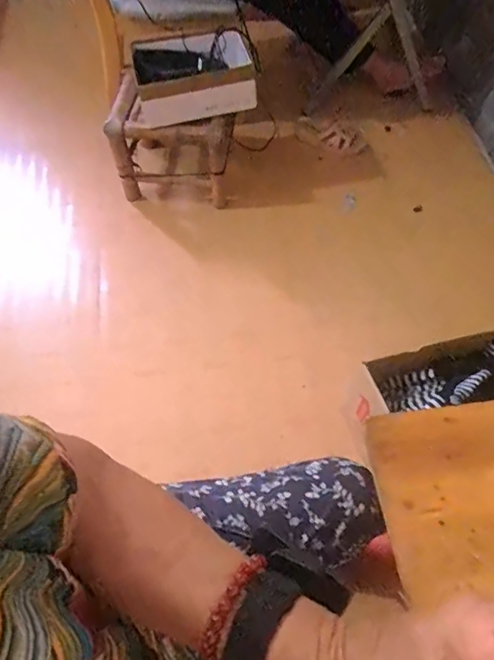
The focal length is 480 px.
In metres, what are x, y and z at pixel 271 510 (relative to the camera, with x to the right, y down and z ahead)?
(0.026, 0.190, 0.503)

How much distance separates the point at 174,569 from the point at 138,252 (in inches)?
39.97

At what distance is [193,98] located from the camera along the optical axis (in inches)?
42.59

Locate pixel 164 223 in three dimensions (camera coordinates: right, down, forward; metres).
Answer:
(-0.222, -0.285, 1.289)

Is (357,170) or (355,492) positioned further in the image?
(357,170)

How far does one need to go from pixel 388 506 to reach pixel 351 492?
43mm

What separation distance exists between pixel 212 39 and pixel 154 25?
0.171m

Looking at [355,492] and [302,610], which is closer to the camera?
[302,610]

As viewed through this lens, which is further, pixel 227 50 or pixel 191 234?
pixel 191 234

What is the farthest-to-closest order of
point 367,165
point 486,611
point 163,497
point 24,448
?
point 367,165
point 163,497
point 24,448
point 486,611

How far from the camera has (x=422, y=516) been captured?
1.713ft

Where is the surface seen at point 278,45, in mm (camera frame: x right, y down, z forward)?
(90, -802, 1351)

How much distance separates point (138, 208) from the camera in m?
1.323

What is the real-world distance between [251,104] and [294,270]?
41.3 cm

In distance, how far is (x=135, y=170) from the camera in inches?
49.45

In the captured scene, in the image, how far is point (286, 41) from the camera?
1351mm

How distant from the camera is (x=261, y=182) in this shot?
4.310 feet

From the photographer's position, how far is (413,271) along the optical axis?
1.269m

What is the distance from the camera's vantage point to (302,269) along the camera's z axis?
1.210 meters

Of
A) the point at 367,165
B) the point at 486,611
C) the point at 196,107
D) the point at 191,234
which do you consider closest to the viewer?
the point at 486,611

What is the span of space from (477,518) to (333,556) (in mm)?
165

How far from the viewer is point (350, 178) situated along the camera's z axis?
1389 mm

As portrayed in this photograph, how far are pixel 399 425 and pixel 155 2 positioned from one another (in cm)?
110.7
